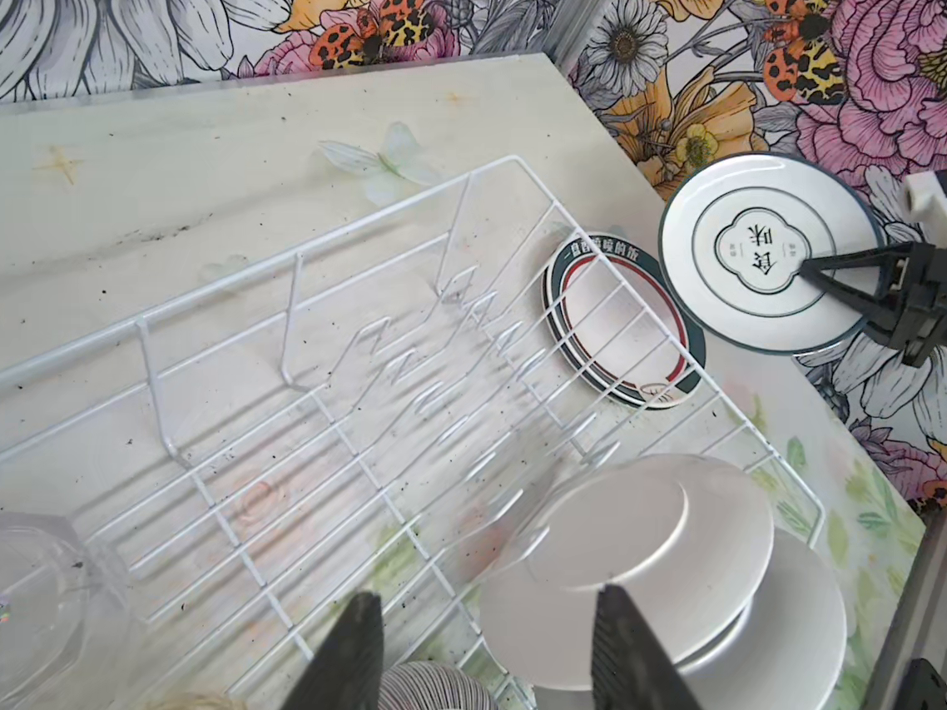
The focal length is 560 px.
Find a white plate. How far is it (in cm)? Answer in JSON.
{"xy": [663, 525], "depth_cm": 30.1}
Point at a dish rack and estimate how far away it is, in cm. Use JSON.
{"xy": [308, 435], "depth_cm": 37.9}
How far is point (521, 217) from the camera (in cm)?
57.9
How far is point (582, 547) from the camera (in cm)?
31.8
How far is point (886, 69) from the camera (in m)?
0.56
